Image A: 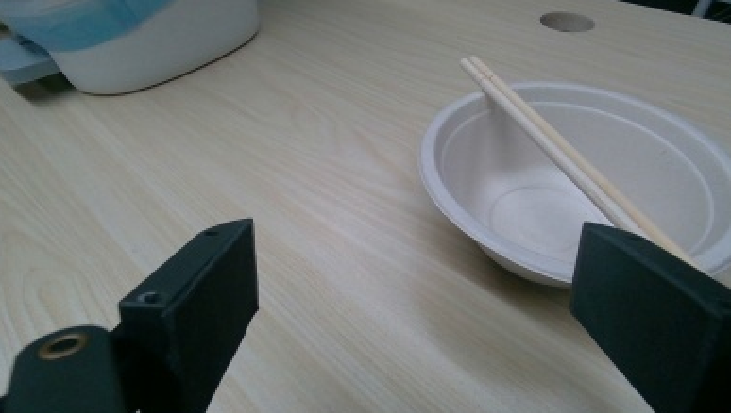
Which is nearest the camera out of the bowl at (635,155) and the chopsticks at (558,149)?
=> chopsticks
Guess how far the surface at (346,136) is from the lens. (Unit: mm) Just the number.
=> 271
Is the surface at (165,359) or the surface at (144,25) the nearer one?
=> surface at (165,359)
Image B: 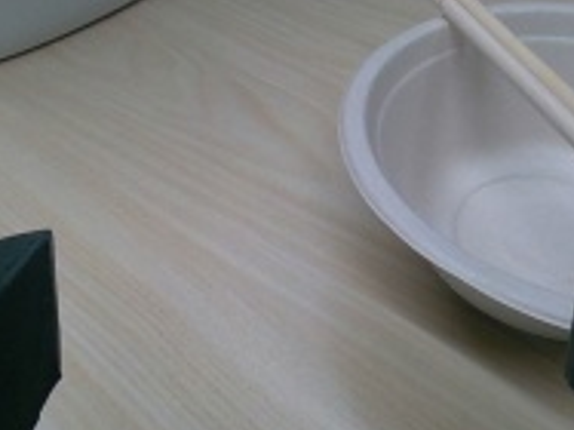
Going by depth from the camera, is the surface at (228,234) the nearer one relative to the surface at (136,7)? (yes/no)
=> yes
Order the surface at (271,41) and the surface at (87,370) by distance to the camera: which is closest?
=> surface at (87,370)
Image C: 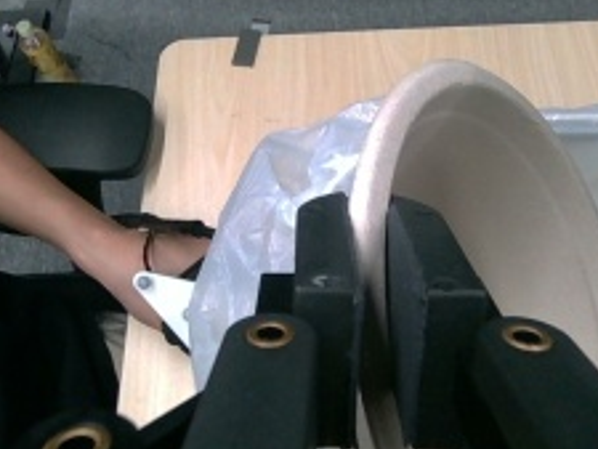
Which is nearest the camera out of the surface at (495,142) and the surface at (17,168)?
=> surface at (495,142)
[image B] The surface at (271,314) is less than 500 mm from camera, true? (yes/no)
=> yes
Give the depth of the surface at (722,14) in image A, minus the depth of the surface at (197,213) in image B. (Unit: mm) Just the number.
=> 1300
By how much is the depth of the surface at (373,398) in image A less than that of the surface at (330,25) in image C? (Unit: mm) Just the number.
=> 1244
